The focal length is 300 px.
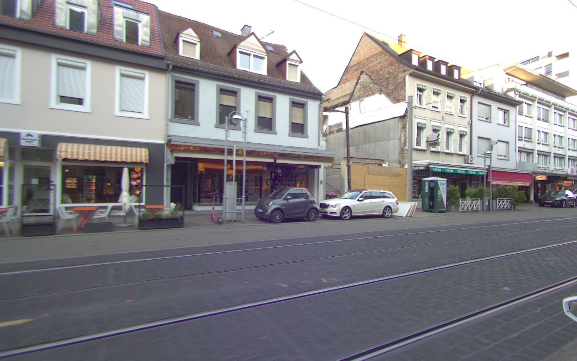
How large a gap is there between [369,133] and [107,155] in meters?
20.4

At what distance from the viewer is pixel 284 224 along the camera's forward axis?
11637mm

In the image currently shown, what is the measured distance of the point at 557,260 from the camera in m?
5.83

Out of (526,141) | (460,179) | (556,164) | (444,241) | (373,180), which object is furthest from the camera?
(556,164)

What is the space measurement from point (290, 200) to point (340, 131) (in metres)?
18.3

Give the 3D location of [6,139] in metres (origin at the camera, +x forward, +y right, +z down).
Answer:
(11.71, -11.27, -1.63)

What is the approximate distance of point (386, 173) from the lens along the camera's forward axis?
22.4 m

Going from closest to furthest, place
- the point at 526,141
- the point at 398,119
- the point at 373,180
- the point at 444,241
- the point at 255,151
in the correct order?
the point at 444,241, the point at 255,151, the point at 373,180, the point at 398,119, the point at 526,141

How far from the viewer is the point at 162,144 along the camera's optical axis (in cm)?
1442

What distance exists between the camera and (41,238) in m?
8.11

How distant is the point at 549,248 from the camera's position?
22.8ft

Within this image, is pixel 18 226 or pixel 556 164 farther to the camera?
pixel 556 164

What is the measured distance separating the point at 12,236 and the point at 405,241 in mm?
10983

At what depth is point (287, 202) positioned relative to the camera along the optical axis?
13.1 meters

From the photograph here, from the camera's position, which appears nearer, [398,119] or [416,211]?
[416,211]

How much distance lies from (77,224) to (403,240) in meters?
10.9

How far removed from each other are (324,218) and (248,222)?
12.4 feet

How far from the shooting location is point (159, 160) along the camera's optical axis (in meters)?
14.5

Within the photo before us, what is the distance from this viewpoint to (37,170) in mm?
13806

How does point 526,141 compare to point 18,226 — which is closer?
point 18,226

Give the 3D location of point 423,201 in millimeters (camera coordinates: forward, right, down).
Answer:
(20519, 9189, 1244)

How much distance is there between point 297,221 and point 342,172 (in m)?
8.66

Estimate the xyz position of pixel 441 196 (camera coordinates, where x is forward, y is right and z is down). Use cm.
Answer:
(2034, 1038, 89)
